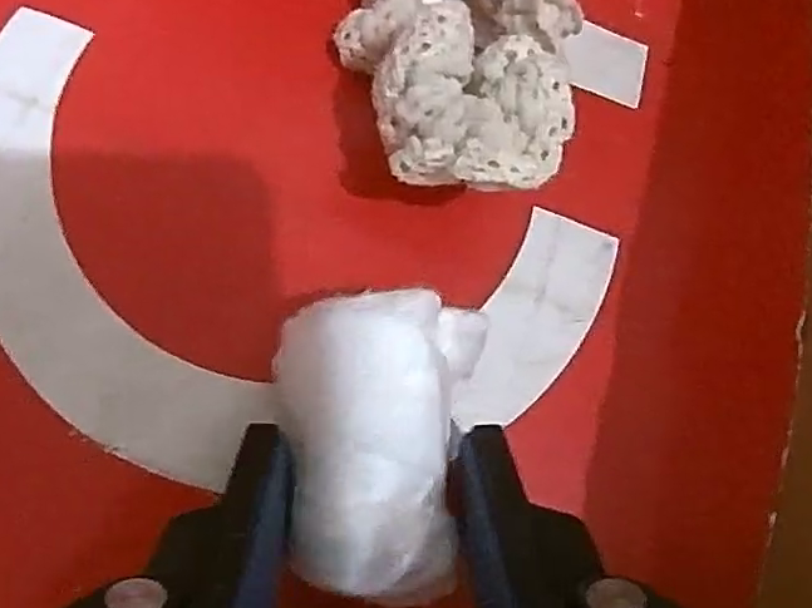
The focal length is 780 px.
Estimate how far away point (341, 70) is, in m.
0.159
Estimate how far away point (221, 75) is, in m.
0.154
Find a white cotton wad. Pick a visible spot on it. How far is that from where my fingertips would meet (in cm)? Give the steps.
Where the fingertips would meet: at (373, 467), depth: about 12.9 cm
White cotton wad: at (370, 372), depth: about 11.5 cm
Forward = object depth - fingertip depth = 11.5 - 12.9 = -1.4 cm
Right of the fingertips: about -0.1 cm
Down from the fingertips: about -1.9 cm
Distance = sqrt(forward^2 + right^2 + down^2) = sqrt((-1.4)^2 + (-0.1)^2 + (-1.9)^2) = 2.4 cm
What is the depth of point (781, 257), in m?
0.133
